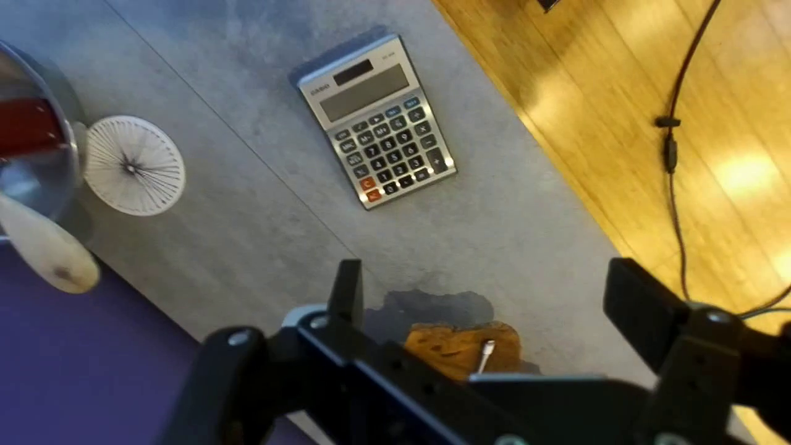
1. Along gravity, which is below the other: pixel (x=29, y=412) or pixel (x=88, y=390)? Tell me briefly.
Of pixel (x=29, y=412) and pixel (x=88, y=390), pixel (x=88, y=390) is lower.
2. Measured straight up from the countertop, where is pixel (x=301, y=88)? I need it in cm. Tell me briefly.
Pixel (x=301, y=88) is 1.6 cm above the countertop.
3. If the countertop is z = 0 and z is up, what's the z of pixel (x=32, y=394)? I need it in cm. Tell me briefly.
Relative to the countertop, the height of pixel (x=32, y=394) is 15.1 cm.
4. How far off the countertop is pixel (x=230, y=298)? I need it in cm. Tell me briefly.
Relative to the countertop, the height of pixel (x=230, y=298) is 0.0 cm.
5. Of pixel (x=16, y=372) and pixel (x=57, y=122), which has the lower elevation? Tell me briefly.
The one that's lower is pixel (x=57, y=122).
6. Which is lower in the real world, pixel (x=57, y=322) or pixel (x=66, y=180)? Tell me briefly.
Of pixel (x=57, y=322) and pixel (x=66, y=180), pixel (x=66, y=180) is lower.
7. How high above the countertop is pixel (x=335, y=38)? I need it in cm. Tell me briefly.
Relative to the countertop, the height of pixel (x=335, y=38) is 0.0 cm.
